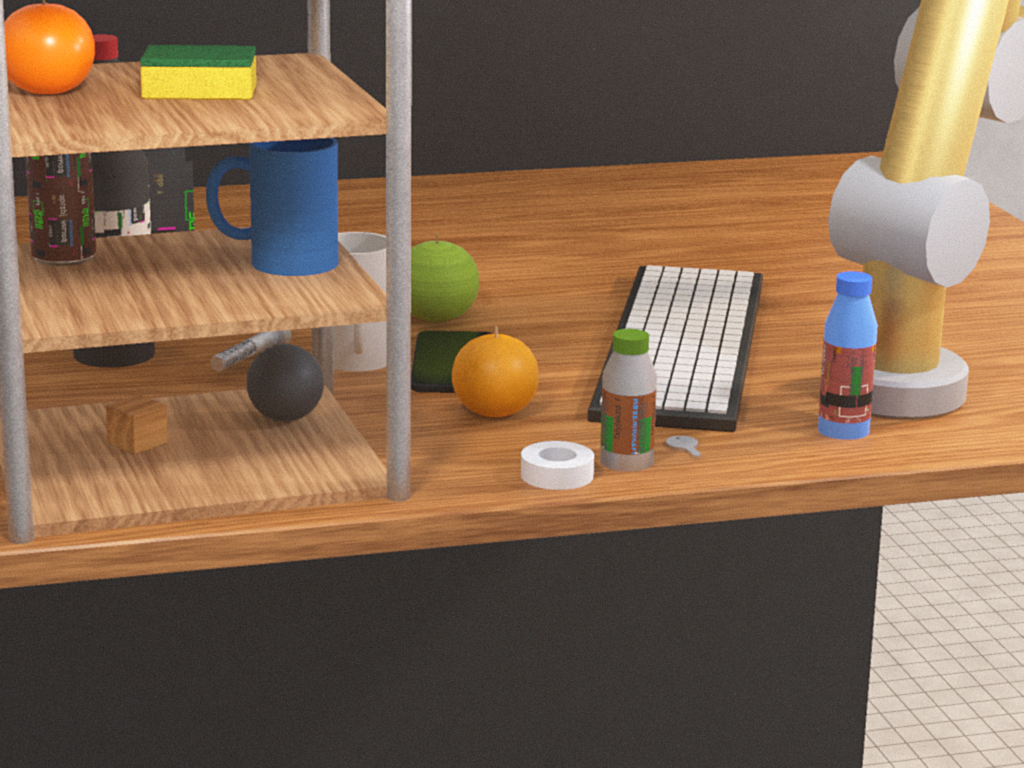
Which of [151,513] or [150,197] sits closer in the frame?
[151,513]

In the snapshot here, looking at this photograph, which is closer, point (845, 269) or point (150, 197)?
point (150, 197)

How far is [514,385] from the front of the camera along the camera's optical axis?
6.559 feet

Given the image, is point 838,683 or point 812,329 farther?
point 838,683

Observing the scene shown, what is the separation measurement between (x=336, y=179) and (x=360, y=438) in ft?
0.739

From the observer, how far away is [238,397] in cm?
204.0

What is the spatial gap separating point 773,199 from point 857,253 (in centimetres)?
69.0

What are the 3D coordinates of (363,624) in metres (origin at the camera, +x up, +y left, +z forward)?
(-0.312, 0.193, 2.990)

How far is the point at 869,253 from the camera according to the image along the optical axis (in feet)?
6.672

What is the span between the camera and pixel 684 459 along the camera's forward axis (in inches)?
76.71

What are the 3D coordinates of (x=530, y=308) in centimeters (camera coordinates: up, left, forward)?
(7.6, -1.9, 232.5)

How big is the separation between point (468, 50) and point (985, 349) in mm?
826

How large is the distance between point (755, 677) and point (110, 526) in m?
1.557

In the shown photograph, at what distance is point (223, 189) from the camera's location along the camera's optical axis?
2729mm

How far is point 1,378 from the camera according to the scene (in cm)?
171.8

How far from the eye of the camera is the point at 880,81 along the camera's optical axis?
2922 mm

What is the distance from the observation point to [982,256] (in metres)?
2.524
